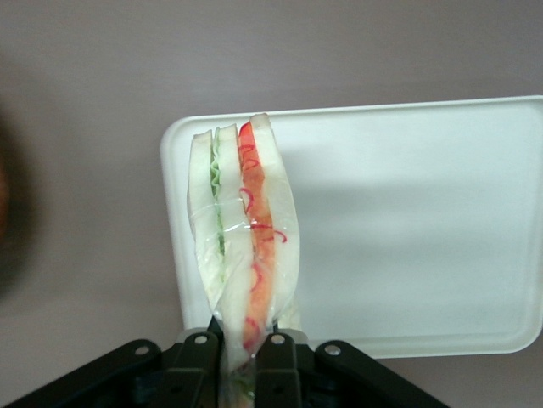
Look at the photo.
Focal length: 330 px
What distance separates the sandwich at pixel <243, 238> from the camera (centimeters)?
14 centimeters
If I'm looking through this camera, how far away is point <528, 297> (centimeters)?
35 centimeters
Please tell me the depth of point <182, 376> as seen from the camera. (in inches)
4 inches
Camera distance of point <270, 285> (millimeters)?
131 millimeters
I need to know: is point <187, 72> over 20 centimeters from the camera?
Yes
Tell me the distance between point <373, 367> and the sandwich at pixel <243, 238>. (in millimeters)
68 millimeters
